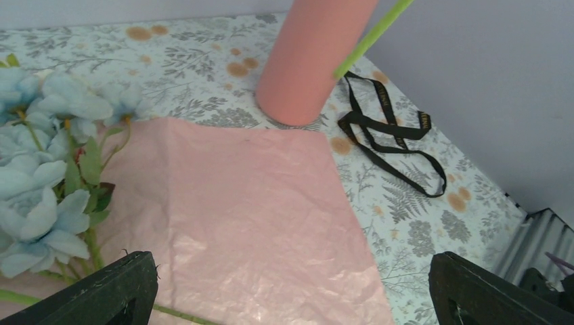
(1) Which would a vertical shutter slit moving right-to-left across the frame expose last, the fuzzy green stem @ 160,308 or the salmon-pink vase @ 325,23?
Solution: the fuzzy green stem
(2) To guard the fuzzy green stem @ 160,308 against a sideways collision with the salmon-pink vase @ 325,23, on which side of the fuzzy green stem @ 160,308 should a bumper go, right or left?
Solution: right
